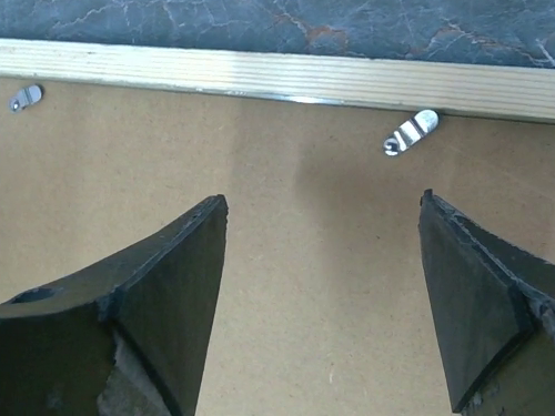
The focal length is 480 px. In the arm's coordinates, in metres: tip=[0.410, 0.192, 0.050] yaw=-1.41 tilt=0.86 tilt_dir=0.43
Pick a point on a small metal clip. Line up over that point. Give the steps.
Small metal clip: at (419, 127)
Spot straight below the gripper: (349, 189)
Gap right in the image ≈ 0.027 m
Gap up in the image ≈ 0.024 m
Image right, in the arm's axes = (cos(yaw), sin(yaw)) = (cos(-1.41), sin(-1.41)) = (0.160, -0.987)
Image up, in the arm's axes = (-sin(yaw), cos(yaw)) = (0.987, 0.160)
Move = gap right * image right + gap up * image up = 0.027 * (0.160, -0.987) + 0.024 * (0.987, 0.160) = (0.028, -0.023) m
Goal = tip + move = (0.410, 0.192) + (0.028, -0.023) = (0.438, 0.169) m
Distance to move = sqrt(0.028^2 + (-0.023)^2) = 0.036 m
Lined up already (within 0.02 m)? 0.036 >= 0.02, so no
